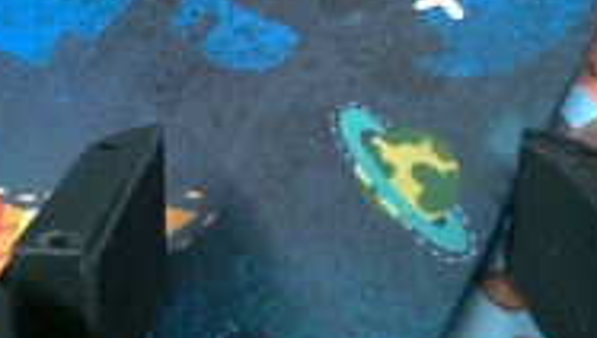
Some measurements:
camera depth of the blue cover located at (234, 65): 11 cm.
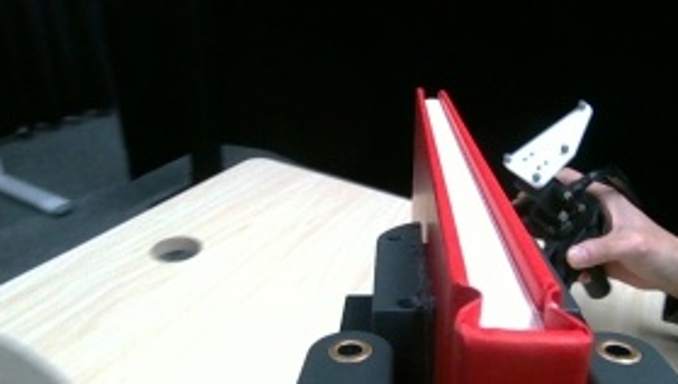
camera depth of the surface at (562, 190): 42 cm.
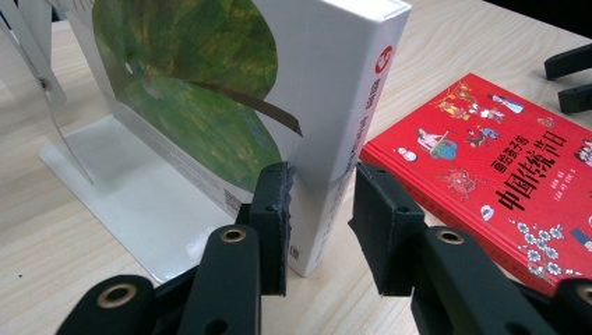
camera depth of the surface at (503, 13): 45 cm.
